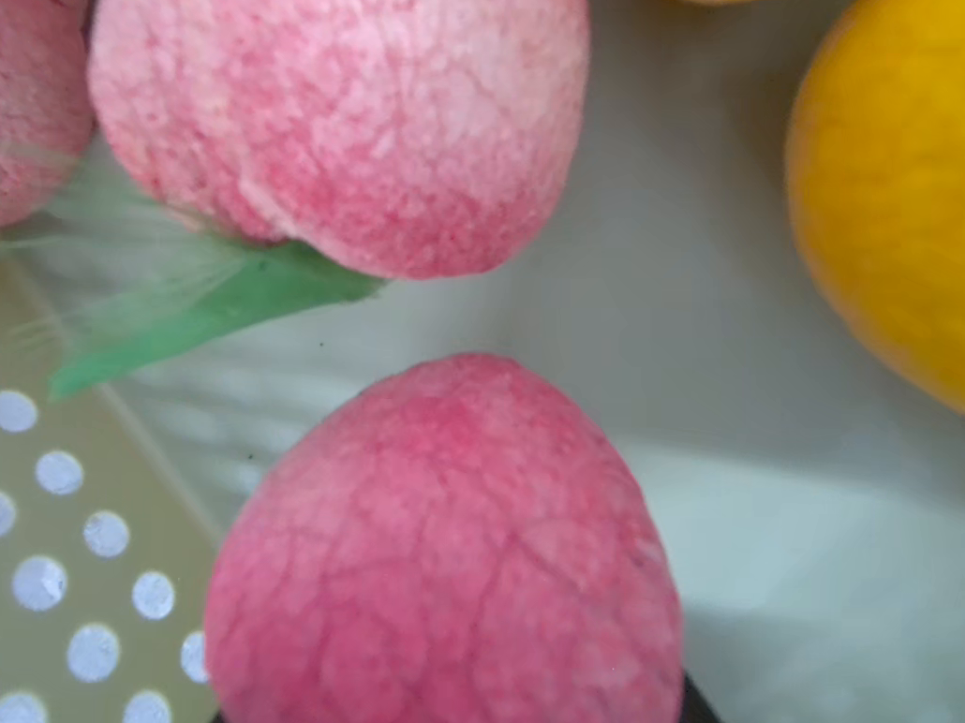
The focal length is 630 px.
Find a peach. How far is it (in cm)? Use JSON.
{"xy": [446, 602], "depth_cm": 6.1}
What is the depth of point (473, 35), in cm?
6.7
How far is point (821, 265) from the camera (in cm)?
8.8
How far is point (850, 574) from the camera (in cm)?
12.6
